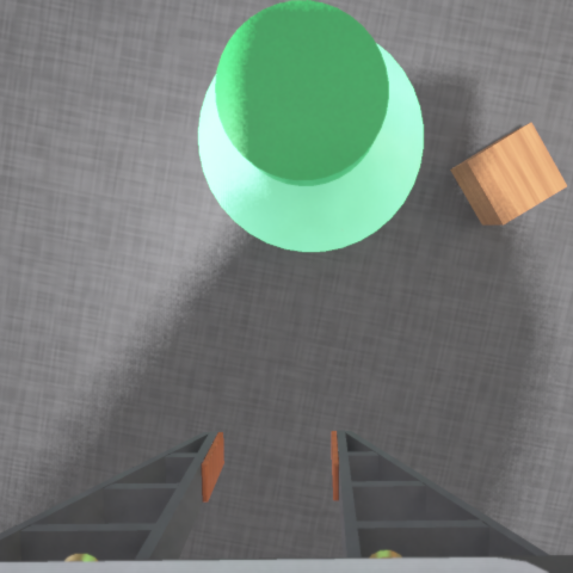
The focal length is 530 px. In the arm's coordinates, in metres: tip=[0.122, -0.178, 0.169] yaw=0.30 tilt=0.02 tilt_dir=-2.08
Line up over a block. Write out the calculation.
Block: at (509, 177)
Going straight down, the gripper lands at: (304, 327)
Offset right in the image ≈ 0.087 m
Offset up in the image ≈ 0.068 m
Image right, in the arm's axes = (cos(yaw), sin(yaw)) = (cos(0.30), sin(0.30)) = (0.955, 0.296)
Image up, in the arm's axes = (-sin(yaw), cos(yaw)) = (-0.296, 0.955)
Move = offset right * image right + offset up * image up = 0.087 * (0.955, 0.296) + 0.068 * (-0.296, 0.955) = (0.063, 0.091) m
Target = tip + move = (0.122, -0.178) + (0.063, 0.091) = (0.185, -0.087) m
Length of the move = sqrt(0.063^2 + 0.091^2) = 0.111 m
Already lined up (within 0.02 m)? 0.111 >= 0.02, so no
